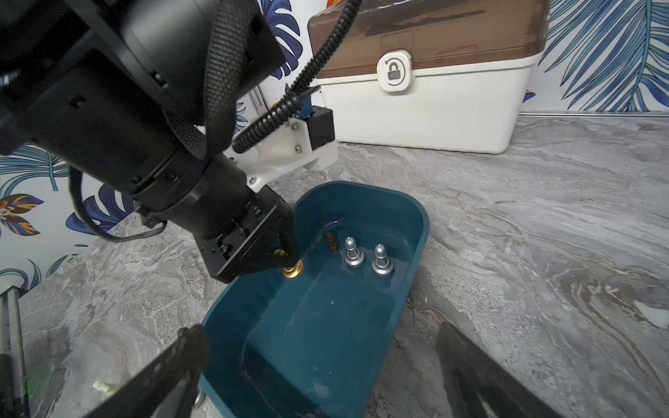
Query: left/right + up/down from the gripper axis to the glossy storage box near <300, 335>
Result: left 2.7 cm / down 14.4 cm
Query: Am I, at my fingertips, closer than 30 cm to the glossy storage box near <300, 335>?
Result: yes
